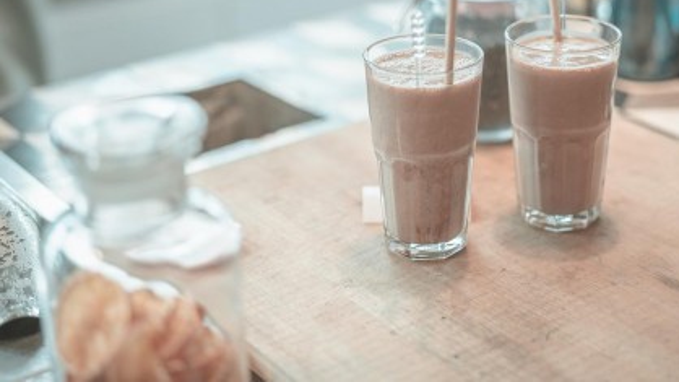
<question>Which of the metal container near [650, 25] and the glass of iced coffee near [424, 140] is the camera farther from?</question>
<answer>the metal container</answer>
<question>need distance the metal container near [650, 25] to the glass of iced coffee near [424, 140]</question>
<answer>1.2 feet</answer>
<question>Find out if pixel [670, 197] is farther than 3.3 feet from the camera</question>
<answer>yes</answer>
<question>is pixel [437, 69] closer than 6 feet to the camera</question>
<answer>yes</answer>
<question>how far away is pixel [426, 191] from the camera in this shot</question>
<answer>4.2 feet</answer>
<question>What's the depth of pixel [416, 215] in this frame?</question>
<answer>4.2 feet</answer>
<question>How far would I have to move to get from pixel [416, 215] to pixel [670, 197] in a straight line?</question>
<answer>0.7 feet</answer>
